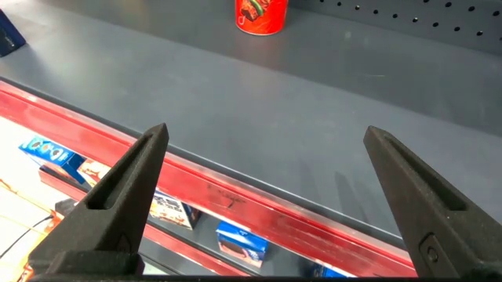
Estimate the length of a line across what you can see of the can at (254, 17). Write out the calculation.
True span ≈ 6.7 cm
Edge pixels: (235, 17), (285, 17)
Span in the image = 285 - 235 = 50 px
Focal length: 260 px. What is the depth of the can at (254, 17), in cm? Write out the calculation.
Depth = focal length * true span / span in the image = 260 * 6.7 / 50 = 34.8 cm
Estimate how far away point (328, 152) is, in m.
0.236
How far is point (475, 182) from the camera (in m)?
0.222
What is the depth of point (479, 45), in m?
0.358
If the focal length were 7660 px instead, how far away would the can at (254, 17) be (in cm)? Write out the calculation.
Depth = focal length * true span / span in the image = 7660 * 6.7 / 50 = 1026.4 cm
